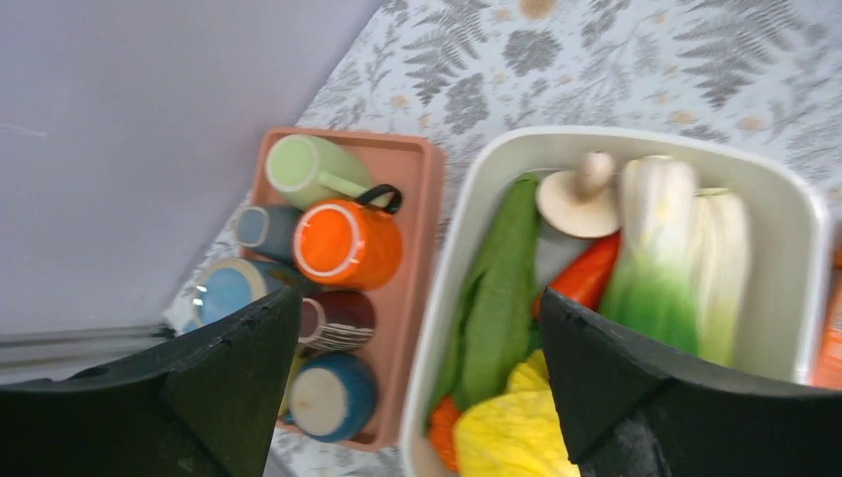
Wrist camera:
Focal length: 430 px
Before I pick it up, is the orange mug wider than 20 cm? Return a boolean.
false
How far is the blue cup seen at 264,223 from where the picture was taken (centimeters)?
42.6 cm
